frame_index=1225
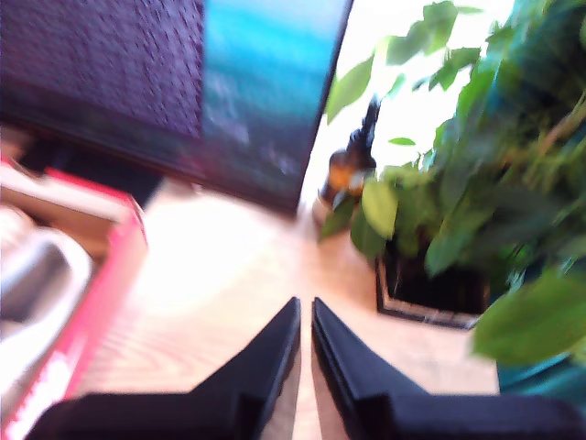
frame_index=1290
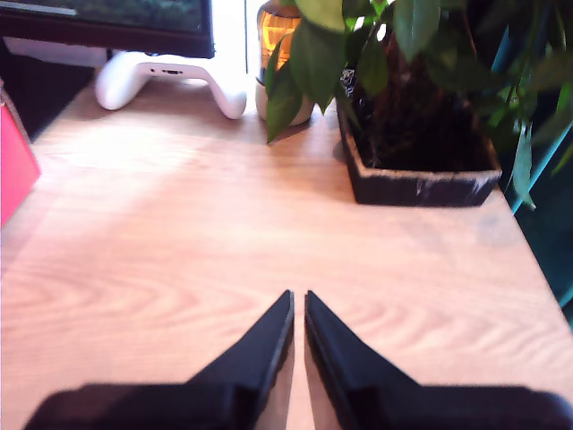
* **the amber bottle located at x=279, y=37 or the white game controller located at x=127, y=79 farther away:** the white game controller
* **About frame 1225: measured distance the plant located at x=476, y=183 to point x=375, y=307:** 22.1 centimetres
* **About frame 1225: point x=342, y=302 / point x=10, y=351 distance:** 32.0 centimetres
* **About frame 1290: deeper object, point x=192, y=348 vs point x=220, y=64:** point x=220, y=64
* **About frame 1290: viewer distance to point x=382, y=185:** 33.5 centimetres
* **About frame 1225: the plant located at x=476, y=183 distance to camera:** 32.1 centimetres
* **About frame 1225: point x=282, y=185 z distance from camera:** 39.0 centimetres
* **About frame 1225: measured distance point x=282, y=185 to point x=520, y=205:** 19.8 centimetres
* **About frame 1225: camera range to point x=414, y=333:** 48.0 centimetres
